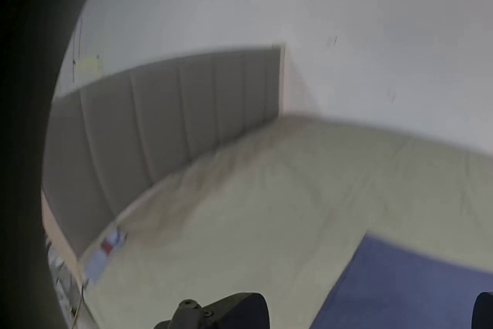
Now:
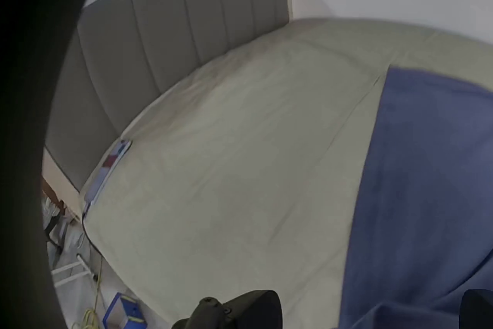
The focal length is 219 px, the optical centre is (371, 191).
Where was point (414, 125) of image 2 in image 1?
[353, 281]
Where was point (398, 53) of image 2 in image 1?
[363, 181]
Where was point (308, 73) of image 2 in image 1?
[277, 206]
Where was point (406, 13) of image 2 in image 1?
[385, 117]
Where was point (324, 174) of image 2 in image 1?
[274, 325]
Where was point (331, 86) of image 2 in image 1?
[293, 227]
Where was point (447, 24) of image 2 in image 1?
[423, 129]
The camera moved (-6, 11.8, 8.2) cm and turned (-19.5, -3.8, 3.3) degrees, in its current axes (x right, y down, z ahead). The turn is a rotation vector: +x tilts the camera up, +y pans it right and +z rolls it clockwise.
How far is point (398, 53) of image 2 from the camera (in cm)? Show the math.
In image 1: (363, 181)
Lens distortion: too large to triangulate
Depth ≈ 48.1 cm
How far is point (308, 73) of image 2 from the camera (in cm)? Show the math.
In image 1: (277, 206)
Lens distortion: too large to triangulate
Depth ≈ 38.4 cm
